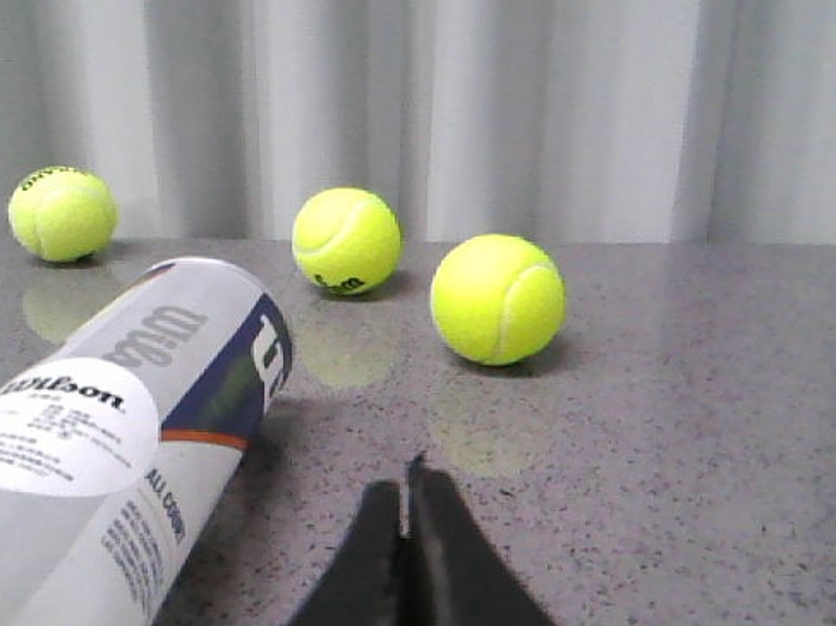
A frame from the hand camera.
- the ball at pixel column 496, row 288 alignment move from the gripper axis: 4.4 cm right, 6.2 cm down.
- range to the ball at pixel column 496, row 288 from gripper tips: 29.3 cm.
